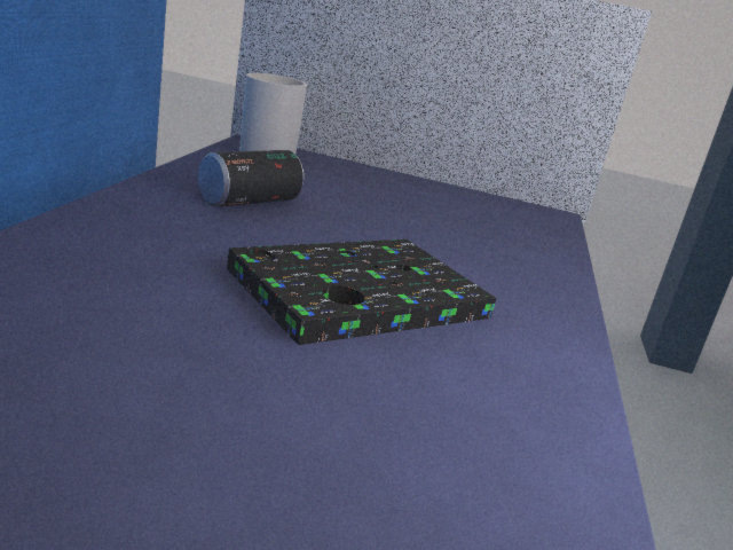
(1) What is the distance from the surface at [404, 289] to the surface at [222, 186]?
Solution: 11 inches
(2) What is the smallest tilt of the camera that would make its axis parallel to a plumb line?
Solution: 68 deg
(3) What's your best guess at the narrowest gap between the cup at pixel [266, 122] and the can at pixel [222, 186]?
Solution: 5 inches
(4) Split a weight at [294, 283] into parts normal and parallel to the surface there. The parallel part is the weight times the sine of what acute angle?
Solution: 0 deg
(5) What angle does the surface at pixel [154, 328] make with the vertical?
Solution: 90 deg
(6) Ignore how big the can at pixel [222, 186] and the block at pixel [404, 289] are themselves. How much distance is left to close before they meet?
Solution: 6 inches
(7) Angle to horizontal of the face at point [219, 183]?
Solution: 90 deg
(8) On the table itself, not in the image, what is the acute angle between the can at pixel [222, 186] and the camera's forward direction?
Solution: 42 deg
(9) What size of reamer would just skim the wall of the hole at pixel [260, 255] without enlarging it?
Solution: 1 inch
